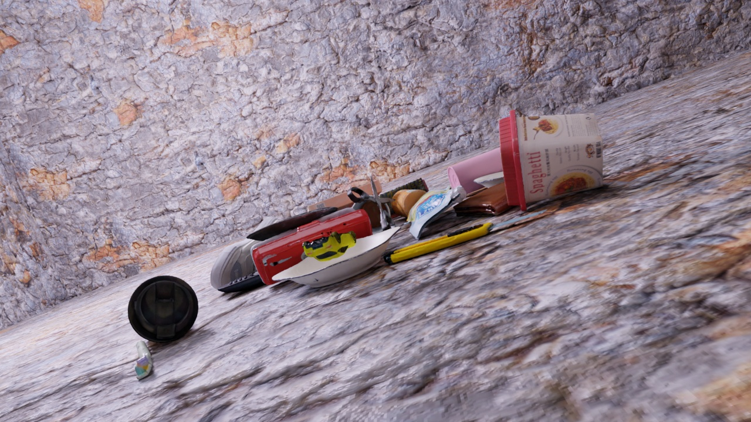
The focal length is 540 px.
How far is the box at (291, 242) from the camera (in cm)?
91.5
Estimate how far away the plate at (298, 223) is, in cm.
101.6
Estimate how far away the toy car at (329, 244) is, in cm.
71.2
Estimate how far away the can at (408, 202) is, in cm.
107.9
